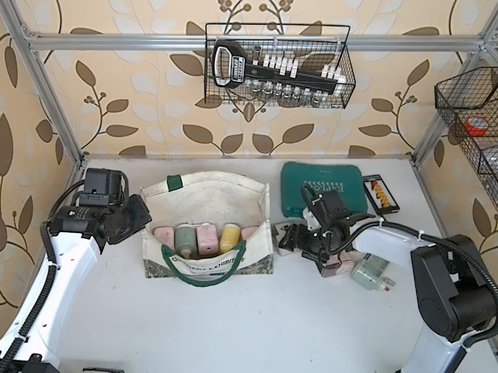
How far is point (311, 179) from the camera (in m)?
1.097
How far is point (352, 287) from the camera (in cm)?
92.1
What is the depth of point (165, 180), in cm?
86.4
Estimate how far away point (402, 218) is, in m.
1.064
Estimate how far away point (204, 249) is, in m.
0.933
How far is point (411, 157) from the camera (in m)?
1.240
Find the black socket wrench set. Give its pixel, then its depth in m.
(262, 76), 0.865 m
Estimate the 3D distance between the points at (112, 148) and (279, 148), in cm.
57.7
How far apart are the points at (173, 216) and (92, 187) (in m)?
0.359
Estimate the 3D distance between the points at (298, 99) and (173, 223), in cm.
46.1
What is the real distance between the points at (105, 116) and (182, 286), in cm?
61.6
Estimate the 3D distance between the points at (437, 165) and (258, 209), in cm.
71.2
